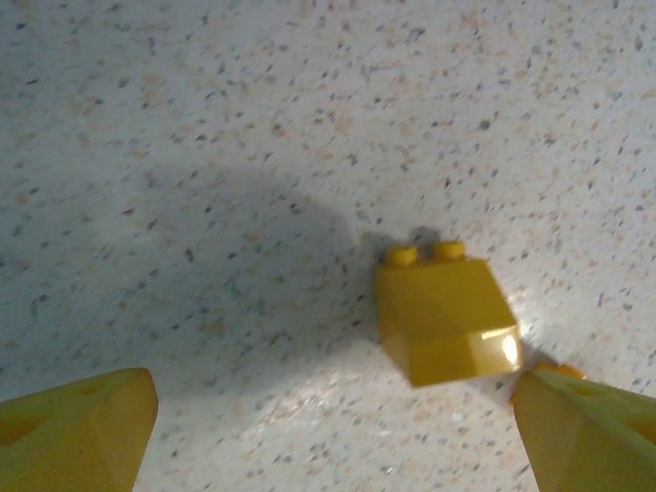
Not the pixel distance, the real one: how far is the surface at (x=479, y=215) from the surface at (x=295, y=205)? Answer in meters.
0.062 meters.
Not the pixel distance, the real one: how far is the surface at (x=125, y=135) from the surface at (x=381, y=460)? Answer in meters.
0.134 meters.
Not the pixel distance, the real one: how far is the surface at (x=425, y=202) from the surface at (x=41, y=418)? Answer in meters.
0.112 meters.
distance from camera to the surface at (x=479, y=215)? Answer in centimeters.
13.4 centimeters.
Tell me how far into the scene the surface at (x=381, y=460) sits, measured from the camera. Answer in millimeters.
138 millimeters.
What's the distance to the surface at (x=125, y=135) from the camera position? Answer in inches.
4.6 inches.
